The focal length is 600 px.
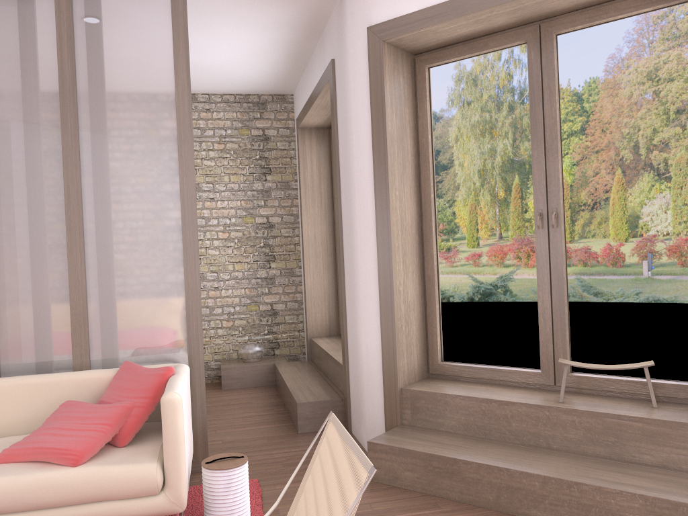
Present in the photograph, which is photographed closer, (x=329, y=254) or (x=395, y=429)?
(x=395, y=429)

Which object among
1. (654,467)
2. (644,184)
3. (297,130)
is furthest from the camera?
(297,130)

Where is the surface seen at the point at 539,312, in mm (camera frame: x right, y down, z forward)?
(1213, 336, 3704)

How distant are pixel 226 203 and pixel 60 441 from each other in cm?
412

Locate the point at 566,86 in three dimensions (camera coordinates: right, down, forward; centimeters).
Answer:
(133, -103, 357)

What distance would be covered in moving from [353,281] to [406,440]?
1214 millimetres

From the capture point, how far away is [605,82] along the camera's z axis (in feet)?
11.3

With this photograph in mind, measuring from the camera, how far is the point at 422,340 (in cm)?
418

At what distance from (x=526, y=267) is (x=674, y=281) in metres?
0.83

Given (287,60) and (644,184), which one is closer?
(644,184)

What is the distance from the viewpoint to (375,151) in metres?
3.95

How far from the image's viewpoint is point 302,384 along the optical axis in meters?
5.27

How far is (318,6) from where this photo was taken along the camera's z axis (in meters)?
4.46

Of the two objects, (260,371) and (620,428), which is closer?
(620,428)

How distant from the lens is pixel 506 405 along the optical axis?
3.49 meters

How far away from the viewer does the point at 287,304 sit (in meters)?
6.86

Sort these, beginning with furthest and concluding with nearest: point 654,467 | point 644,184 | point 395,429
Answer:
1. point 395,429
2. point 644,184
3. point 654,467

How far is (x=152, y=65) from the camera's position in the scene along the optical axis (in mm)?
3842

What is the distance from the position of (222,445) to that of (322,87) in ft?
9.73

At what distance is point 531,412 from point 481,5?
7.75 feet

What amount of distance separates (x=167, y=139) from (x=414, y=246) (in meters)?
1.79

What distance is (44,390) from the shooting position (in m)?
3.47

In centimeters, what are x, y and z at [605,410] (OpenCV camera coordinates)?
(140, 82, 320)
